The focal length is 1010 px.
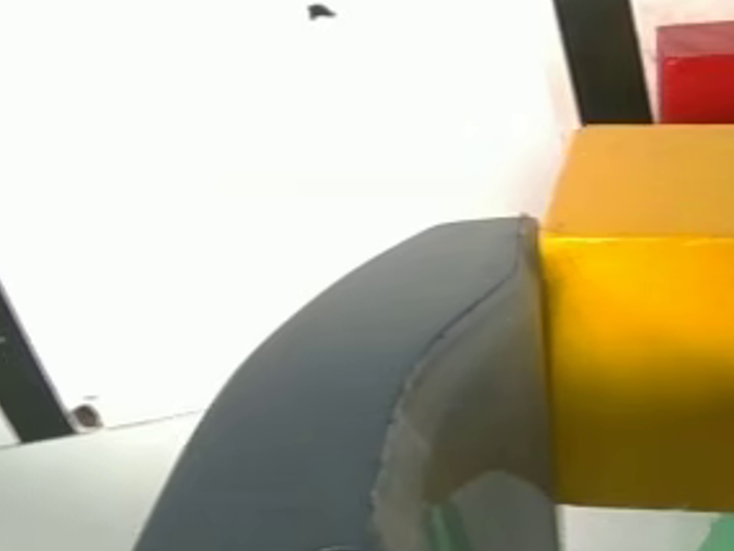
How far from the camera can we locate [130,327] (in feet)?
0.992

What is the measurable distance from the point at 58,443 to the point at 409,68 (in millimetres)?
162

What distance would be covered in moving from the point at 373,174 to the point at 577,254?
0.160 meters

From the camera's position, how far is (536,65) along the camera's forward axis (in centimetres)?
24.7

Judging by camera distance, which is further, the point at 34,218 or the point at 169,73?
the point at 34,218

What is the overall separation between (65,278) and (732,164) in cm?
22.0

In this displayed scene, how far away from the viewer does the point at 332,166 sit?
27.0cm

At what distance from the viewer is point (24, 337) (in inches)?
12.27

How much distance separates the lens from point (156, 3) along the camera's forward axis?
26.3 centimetres

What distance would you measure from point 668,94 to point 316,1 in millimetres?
94

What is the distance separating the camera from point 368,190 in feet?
0.886

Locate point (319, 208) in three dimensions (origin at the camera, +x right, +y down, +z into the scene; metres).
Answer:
(-0.012, -0.018, 0.275)

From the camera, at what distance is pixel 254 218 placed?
28.0cm

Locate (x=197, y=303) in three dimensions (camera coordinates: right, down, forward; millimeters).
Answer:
(-46, 8, 294)

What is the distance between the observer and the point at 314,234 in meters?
0.278

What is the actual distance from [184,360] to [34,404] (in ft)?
0.170

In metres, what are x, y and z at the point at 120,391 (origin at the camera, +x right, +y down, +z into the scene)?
(-0.071, 0.035, 0.312)

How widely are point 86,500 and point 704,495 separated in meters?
0.254

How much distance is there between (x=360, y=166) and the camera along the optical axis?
268 millimetres
